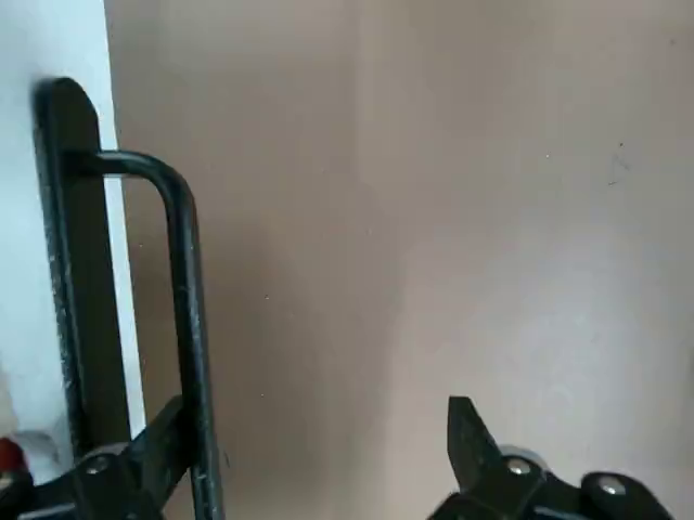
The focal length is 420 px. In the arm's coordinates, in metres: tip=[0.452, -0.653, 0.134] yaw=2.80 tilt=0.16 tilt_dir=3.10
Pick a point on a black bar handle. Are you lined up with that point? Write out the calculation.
Black bar handle: pixel (119, 163)
Spot straight below the gripper: (310, 326)
Offset right in the image: about -0.060 m
Offset up in the image: about 0.084 m
Image right, in the arm's axes = (cos(yaw), sin(yaw)) = (cos(2.80), sin(2.80)) = (-0.942, 0.335)
Image up, in the arm's axes = (-sin(yaw), cos(yaw)) = (-0.335, -0.942)
Move = offset right * image right + offset up * image up = -0.060 * (-0.942, 0.335) + 0.084 * (-0.335, -0.942) = (0.028, -0.099) m
Goal = tip + move = (0.452, -0.653) + (0.028, -0.099) = (0.480, -0.752) m
Length of the move = sqrt(0.028^2 + (-0.099)^2) = 0.103 m
Lined up (within 0.02 m)? 0.103 >= 0.02, so no
